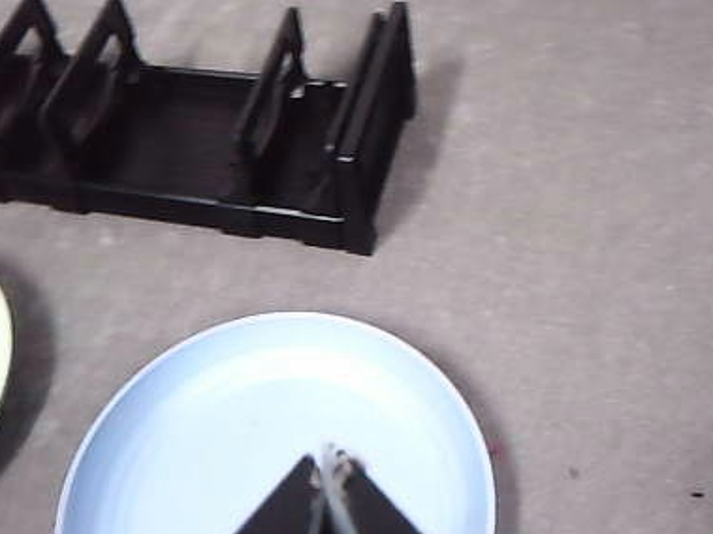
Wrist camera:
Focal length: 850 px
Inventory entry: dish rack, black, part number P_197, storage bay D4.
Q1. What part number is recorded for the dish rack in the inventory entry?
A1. P_197

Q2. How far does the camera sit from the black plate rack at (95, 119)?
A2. The black plate rack at (95, 119) sits about 53.3 cm away.

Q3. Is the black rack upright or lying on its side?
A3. Upright

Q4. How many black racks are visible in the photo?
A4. One

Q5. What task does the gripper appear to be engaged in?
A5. The gripper appears to be handling a plate, possibly to place it in the rack.

